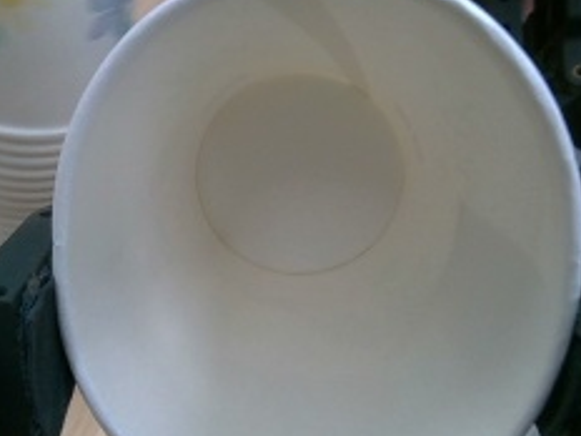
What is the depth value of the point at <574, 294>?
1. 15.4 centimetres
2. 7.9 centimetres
2
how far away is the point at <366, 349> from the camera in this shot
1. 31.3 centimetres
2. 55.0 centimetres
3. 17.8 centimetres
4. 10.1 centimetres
4
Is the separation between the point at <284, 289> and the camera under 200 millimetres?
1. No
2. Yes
2
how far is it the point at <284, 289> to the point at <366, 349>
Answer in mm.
27 millimetres
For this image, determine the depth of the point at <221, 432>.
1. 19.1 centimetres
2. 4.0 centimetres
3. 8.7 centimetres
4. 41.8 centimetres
3
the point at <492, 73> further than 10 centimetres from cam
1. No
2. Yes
1
